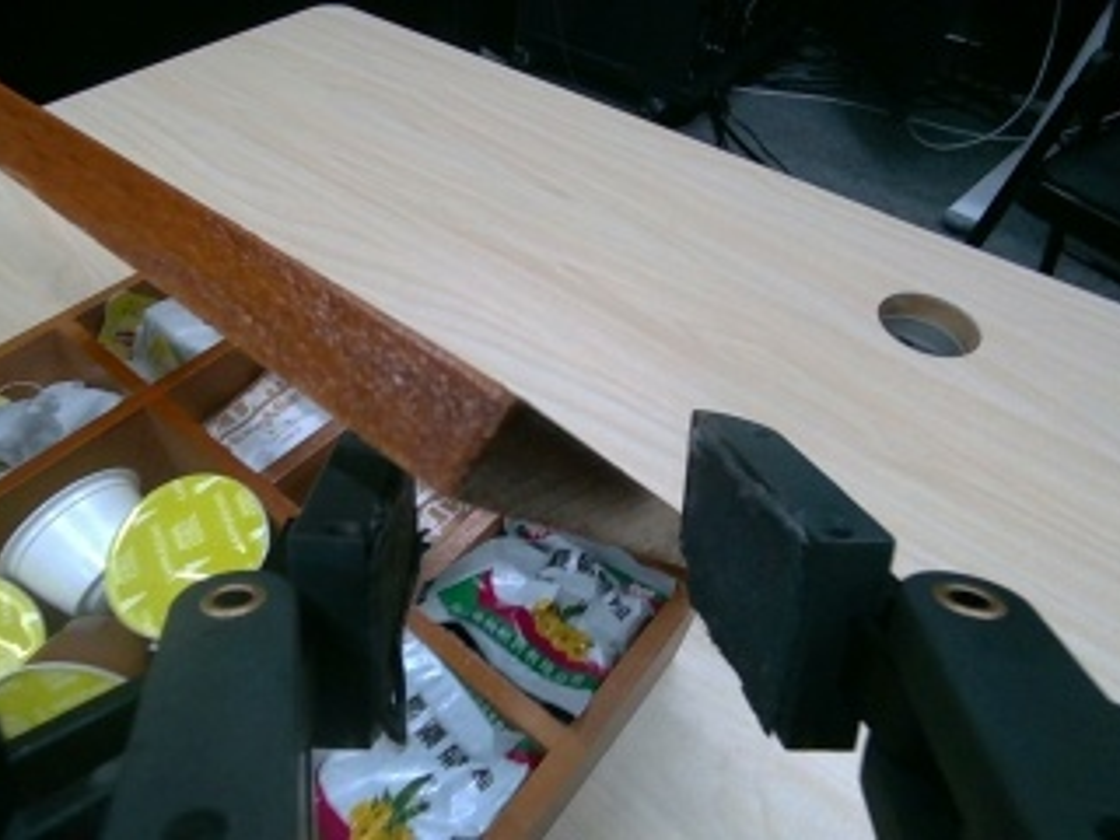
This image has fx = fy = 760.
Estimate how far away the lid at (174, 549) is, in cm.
22.5
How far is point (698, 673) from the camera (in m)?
0.262
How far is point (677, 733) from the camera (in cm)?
24.8
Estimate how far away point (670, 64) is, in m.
1.664
